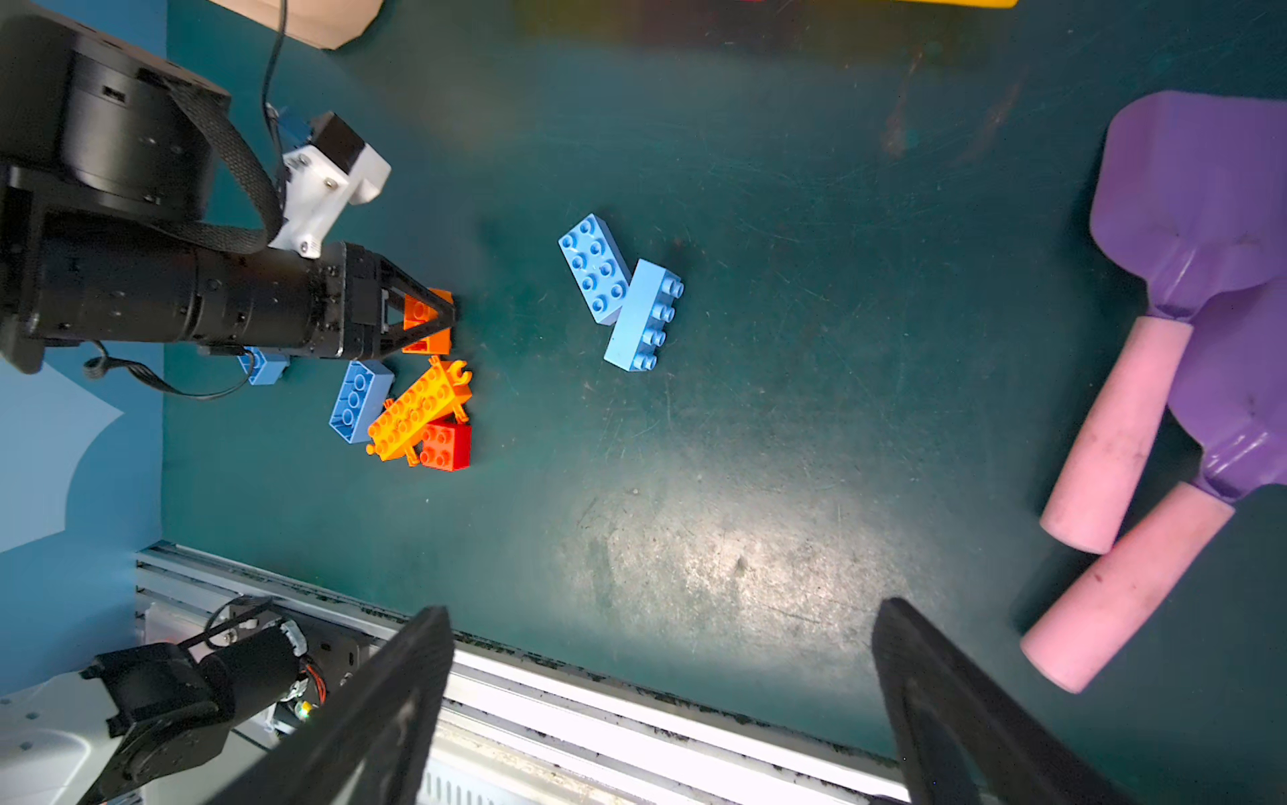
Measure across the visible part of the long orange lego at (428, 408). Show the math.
Actual span ≈ 10.3 cm
Edge pixels: (380, 457), (466, 371)
Apparent span = √((466 - 380)² + (457 - 371)²) = 122 px
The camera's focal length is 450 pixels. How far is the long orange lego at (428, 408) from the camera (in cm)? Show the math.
Distance from the camera = focal length · actual span / apparent span = 450 · 10.3 / 122 = 38.0 cm
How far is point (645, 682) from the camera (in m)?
0.311
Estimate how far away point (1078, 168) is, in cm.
22.7
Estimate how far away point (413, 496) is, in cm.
39.1
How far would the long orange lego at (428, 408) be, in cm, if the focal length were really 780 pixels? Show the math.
Distance from the camera = focal length · actual span / apparent span = 780 · 10.3 / 122 = 65.9 cm
